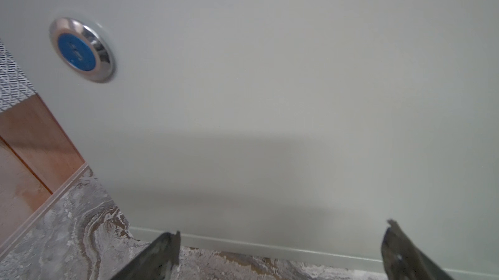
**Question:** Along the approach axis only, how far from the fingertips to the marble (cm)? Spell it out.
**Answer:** Seven centimetres.

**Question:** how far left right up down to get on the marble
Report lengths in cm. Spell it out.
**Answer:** Left by nineteen centimetres / down by ten centimetres.

